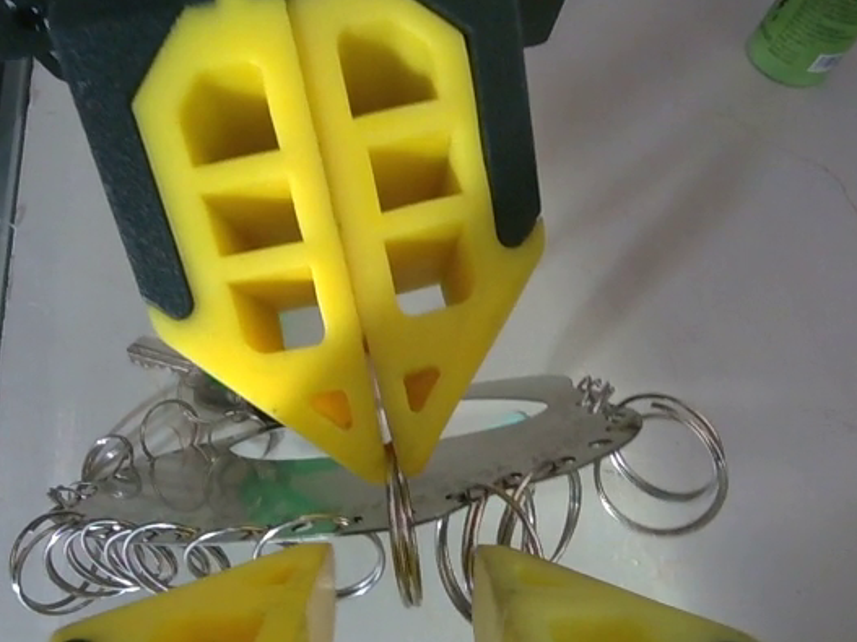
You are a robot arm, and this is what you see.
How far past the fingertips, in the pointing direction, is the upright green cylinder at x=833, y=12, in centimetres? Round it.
~31cm.
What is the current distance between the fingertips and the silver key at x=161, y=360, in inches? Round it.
~7in.
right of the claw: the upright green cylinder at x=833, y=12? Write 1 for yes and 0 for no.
1
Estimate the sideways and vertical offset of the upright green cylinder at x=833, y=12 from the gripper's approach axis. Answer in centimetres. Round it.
Right by 23cm, then up by 8cm.
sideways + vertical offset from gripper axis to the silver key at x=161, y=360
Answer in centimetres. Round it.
Left by 9cm, then down by 4cm.
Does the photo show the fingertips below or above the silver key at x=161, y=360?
Below.
